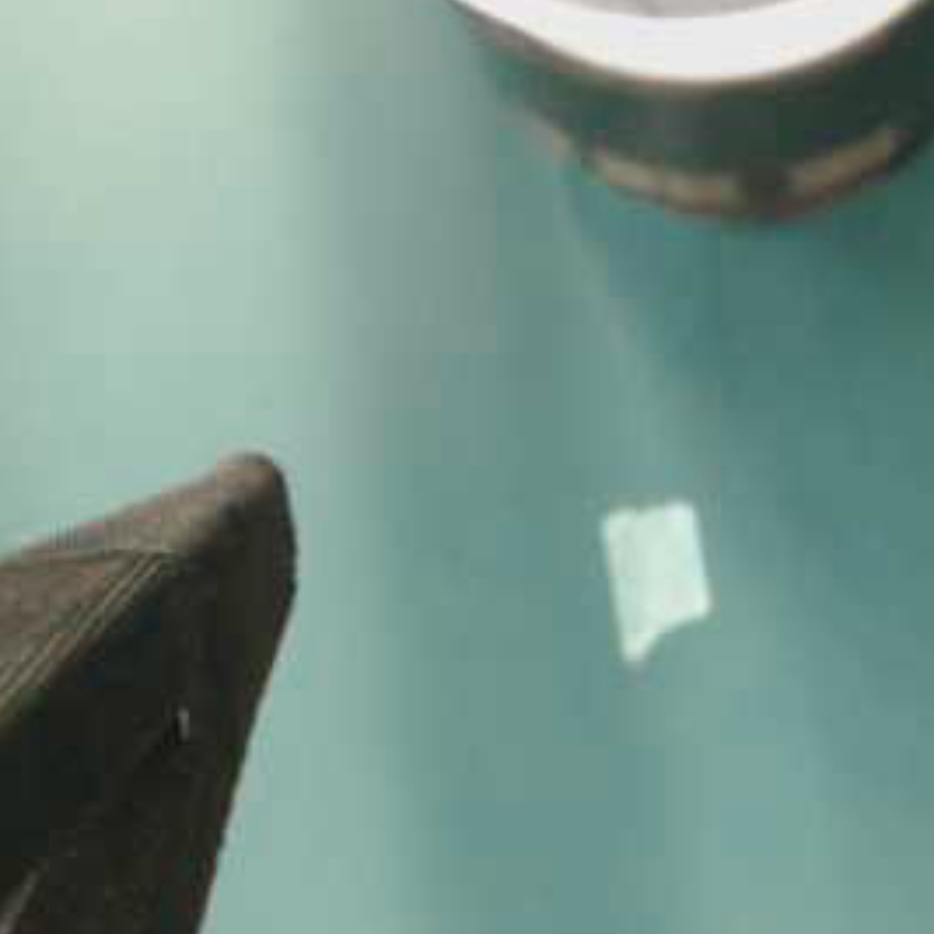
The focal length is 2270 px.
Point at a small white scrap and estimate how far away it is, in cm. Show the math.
Position in the image: (655, 564)
Edges: (647, 508), (667, 636)
Apparent size = sqrt((667 - 647)^2 + (636 - 508)^2) = 130 px
Actual size: about 1.7 cm
Distance = focal length * actual size / apparent size = 2270 * 1.7 / 130 = 29.7 cm
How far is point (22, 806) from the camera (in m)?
0.10
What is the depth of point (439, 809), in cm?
29.4
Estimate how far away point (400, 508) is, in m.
0.30
